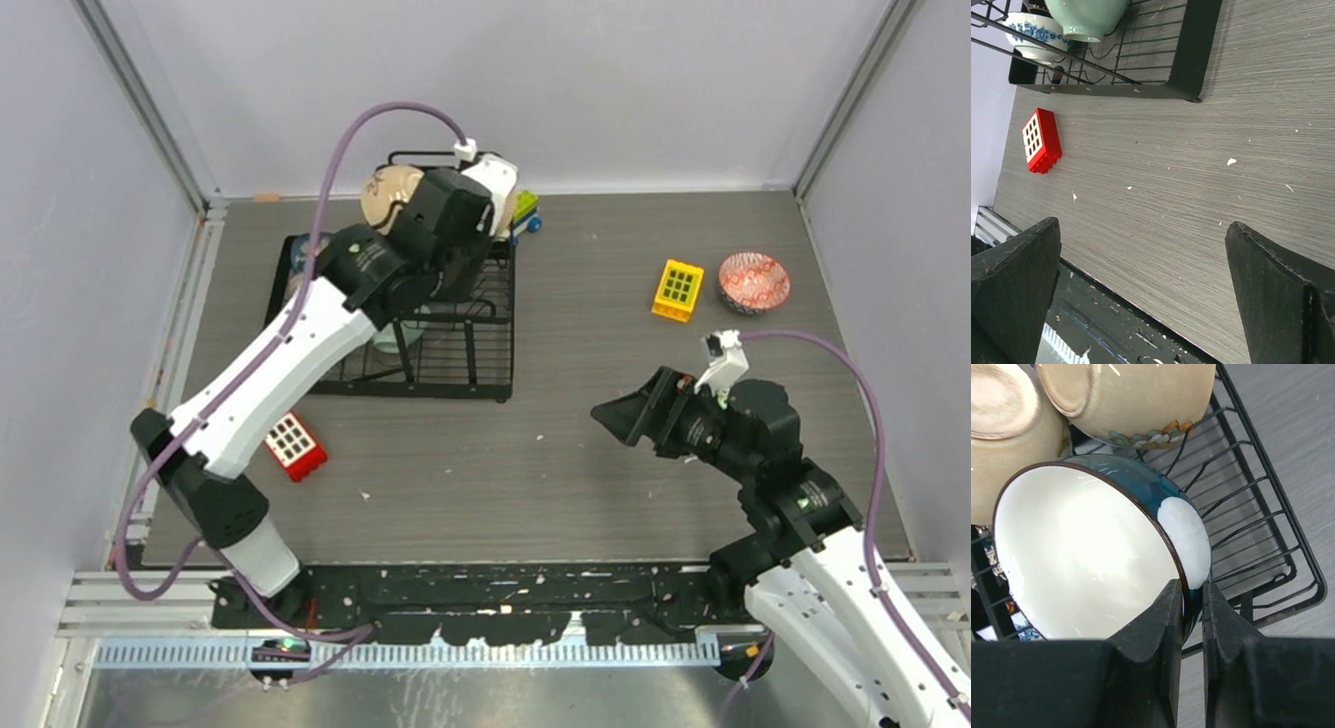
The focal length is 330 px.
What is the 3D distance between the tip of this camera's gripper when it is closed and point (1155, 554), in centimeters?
3.4

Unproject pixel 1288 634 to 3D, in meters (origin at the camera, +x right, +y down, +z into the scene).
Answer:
(0.174, 0.115, 0.402)

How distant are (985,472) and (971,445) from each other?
16 millimetres

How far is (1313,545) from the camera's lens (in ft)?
1.294

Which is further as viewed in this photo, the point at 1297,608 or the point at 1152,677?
the point at 1297,608

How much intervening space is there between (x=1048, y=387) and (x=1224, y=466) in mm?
281

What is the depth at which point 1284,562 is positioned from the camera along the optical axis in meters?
0.398

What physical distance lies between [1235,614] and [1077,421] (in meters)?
0.155

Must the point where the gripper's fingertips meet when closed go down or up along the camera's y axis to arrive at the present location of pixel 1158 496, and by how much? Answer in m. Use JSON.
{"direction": "up", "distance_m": 0.040}

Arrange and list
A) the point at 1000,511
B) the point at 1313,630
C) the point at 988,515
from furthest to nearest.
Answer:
the point at 1313,630 > the point at 988,515 > the point at 1000,511

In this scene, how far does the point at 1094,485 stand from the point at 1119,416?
5.0 cm

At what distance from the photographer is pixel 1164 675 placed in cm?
8.2

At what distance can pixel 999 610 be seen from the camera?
0.773 ft

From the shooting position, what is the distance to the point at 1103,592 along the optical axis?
190 mm

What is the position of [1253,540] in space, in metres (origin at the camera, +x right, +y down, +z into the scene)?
(0.133, -0.007, 0.416)

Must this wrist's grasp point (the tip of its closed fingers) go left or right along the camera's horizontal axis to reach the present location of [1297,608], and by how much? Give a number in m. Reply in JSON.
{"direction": "right", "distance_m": 0.067}

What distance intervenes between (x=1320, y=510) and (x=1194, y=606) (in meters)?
0.327

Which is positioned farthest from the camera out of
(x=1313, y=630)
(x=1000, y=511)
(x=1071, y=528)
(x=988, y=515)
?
(x=1313, y=630)

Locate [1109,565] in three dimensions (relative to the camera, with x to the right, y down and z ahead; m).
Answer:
(-0.024, 0.011, 0.188)

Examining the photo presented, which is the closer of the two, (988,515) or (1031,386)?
(1031,386)

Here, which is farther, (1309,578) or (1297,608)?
(1309,578)

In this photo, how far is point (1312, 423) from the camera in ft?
1.304

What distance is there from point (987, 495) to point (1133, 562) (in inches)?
3.99

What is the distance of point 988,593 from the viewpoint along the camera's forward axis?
9.24 inches

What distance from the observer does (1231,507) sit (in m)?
0.425

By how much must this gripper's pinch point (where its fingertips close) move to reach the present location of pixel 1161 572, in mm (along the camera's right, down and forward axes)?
(-13, -5, 27)

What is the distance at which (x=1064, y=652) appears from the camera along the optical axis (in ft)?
0.115
